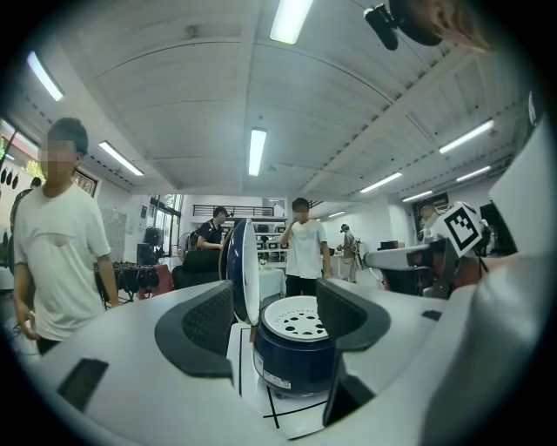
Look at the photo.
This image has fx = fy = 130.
- How far is the spot at pixel (305, 125) to the spot at pixel (395, 172)? Give it in metres.
- 2.93 m
- In this picture, how far from the camera is the spot at pixel (347, 178)? Give it in metres.
- 3.27 m
- What's the z-distance of the spot at pixel (395, 172) from the camera? Give it in metres.
- 2.70 m
- the depth at the spot at pixel (305, 125)? Give it in metres.
- 1.71 m
- Of the spot at pixel (386, 134) and the spot at pixel (314, 166), which sits deeper in the scene?
- the spot at pixel (314, 166)
- I need to know which is nearer the camera, the spot at pixel (211, 105) or the spot at pixel (266, 191).
- the spot at pixel (211, 105)
